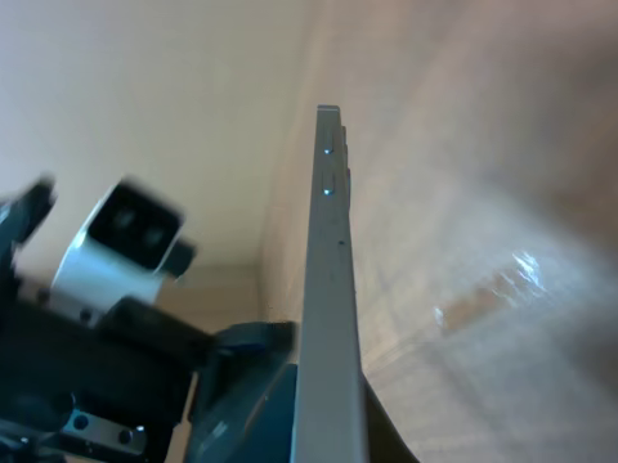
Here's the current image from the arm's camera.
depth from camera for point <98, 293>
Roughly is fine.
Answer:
21 cm
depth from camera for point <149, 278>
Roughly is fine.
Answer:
23 cm
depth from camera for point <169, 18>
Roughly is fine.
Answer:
46 cm
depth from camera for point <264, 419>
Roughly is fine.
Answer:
7 cm
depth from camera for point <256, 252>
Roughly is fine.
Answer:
100 cm
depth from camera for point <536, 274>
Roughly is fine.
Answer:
19 cm
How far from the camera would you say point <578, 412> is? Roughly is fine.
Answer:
17 cm
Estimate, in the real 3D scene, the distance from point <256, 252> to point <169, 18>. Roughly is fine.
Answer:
61 cm
